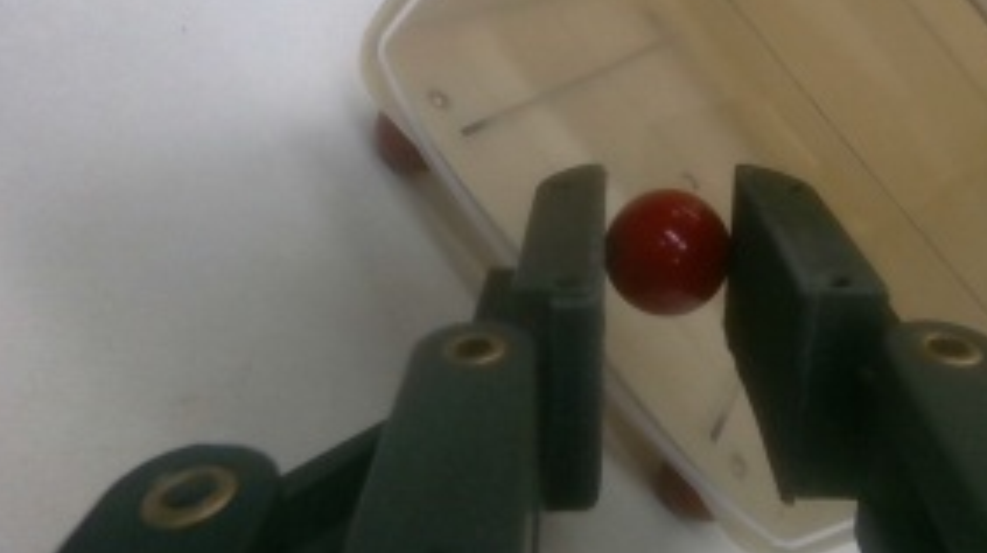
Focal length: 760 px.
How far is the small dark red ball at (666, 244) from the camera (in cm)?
9.3
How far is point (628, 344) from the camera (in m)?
0.14
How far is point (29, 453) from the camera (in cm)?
9.1
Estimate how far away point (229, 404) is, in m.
0.11
